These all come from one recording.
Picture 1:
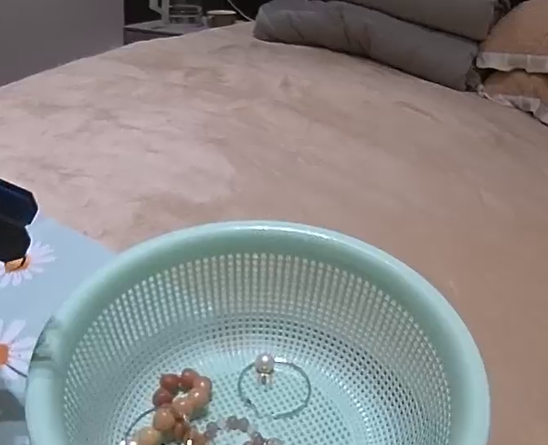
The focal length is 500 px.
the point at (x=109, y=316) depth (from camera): 9.9 inches
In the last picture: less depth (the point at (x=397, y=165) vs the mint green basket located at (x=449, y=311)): The mint green basket located at (x=449, y=311)
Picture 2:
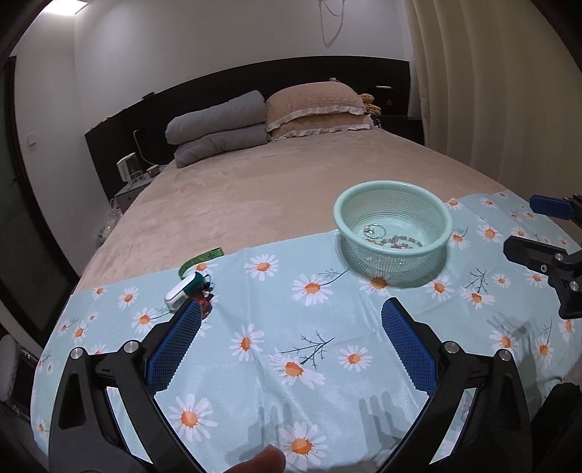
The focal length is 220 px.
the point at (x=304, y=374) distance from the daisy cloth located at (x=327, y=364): 1.2 inches
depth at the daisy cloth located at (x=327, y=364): 9.3 inches
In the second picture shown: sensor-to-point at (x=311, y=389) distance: 8.3 inches
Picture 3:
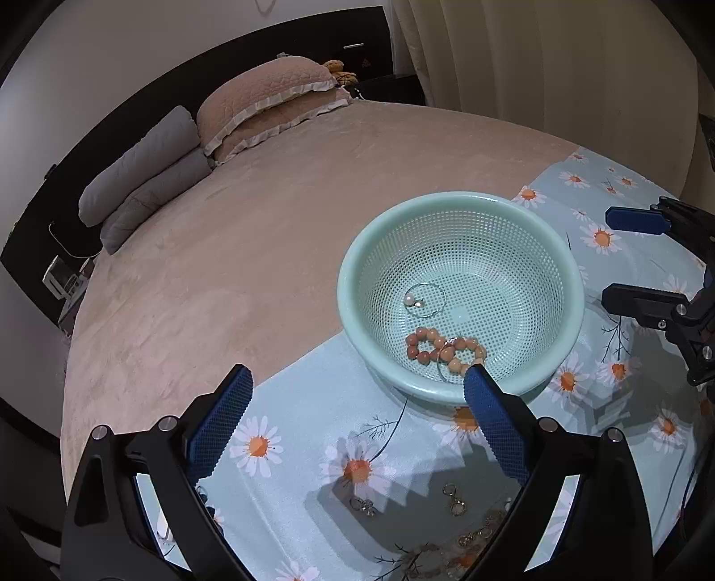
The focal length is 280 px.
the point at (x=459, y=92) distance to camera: 42.5 inches
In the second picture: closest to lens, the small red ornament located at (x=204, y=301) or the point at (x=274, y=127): The small red ornament located at (x=204, y=301)
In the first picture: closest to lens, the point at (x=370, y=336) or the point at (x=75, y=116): The point at (x=370, y=336)
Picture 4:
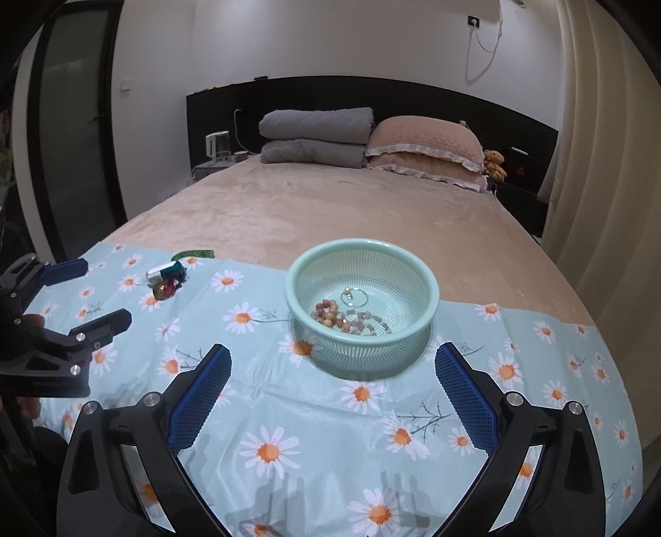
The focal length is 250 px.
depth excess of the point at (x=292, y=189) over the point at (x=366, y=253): 18.0 inches
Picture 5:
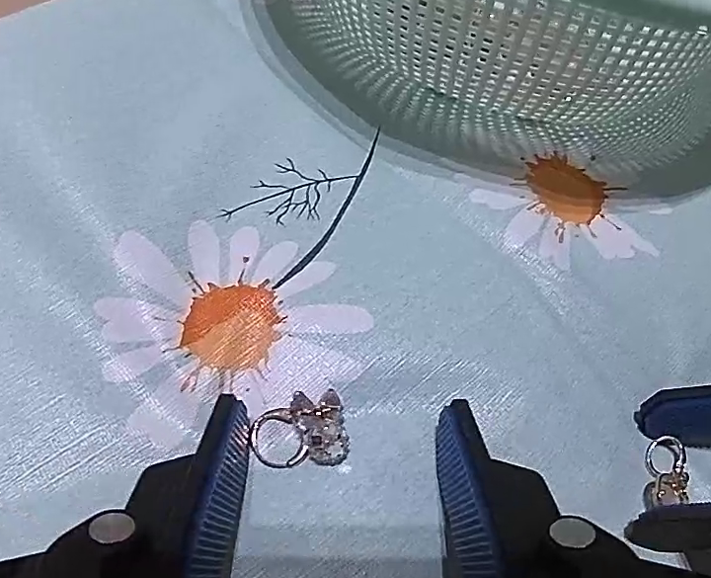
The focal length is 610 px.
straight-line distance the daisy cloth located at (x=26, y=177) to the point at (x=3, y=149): 0.6 inches
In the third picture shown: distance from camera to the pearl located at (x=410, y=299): 11.1 inches
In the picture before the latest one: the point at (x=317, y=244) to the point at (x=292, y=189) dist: 16.6 inches
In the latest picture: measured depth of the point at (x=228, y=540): 4.1 inches
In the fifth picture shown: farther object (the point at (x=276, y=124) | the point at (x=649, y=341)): The point at (x=276, y=124)
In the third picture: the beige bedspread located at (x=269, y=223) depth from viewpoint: 18.7 inches
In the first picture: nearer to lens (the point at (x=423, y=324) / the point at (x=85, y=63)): The point at (x=423, y=324)
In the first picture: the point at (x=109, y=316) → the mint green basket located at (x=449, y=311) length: 7.0 inches
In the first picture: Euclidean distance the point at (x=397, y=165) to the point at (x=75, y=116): 17.7 inches
